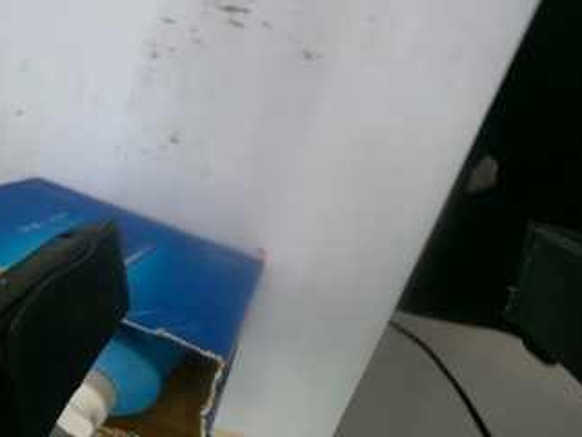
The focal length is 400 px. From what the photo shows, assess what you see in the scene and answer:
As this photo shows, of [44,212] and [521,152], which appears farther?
[521,152]

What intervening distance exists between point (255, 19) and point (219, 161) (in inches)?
5.01

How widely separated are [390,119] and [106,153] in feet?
0.878

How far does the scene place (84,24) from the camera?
0.344 m

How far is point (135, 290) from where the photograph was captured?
26.9cm

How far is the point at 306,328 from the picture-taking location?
0.414 meters

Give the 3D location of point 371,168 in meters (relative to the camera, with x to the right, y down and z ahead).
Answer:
(0.074, -0.046, 0.365)

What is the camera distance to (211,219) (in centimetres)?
38.7

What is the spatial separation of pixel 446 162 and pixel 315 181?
0.391 ft

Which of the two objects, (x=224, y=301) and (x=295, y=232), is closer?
(x=224, y=301)

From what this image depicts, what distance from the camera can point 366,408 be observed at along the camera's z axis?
1.207m

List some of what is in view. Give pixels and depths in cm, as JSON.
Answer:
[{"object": "carton", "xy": [177, 268], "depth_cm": 31.9}]

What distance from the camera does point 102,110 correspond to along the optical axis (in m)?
0.364

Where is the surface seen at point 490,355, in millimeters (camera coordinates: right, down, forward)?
(563, 389, 1129)

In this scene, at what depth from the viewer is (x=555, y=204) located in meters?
0.474

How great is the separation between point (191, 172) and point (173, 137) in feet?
0.118

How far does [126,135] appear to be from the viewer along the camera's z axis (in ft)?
1.210

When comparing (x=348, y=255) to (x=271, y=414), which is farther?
(x=271, y=414)
